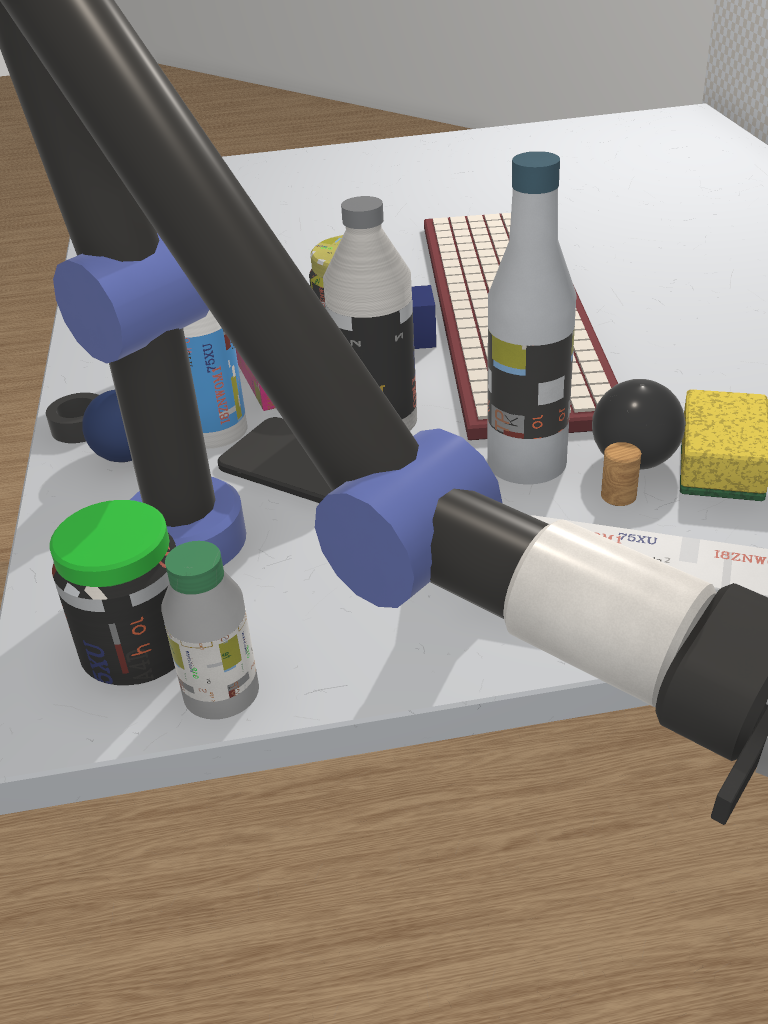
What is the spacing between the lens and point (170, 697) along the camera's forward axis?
0.63 m

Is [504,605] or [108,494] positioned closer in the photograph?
[504,605]

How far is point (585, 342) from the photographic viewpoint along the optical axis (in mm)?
915

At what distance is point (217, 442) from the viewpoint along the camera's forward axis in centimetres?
84.2

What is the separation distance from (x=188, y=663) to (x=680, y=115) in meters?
1.19

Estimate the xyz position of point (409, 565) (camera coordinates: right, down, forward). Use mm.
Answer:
(12, 24, 477)

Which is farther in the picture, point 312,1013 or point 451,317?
point 312,1013

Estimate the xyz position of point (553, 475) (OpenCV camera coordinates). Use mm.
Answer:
(126, -27, 782)

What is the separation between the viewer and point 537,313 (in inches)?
27.47

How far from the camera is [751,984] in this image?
3.882 ft

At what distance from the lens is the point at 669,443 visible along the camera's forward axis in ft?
2.47

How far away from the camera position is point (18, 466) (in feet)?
6.95

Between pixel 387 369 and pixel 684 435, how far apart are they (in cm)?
22.6

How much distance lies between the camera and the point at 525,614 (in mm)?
458

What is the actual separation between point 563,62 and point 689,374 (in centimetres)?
276.6

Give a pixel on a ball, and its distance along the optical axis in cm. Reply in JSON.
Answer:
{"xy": [640, 420], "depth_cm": 74.3}

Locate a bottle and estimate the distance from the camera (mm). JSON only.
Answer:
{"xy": [374, 302], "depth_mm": 767}

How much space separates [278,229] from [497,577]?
835 millimetres

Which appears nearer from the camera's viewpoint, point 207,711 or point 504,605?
point 504,605
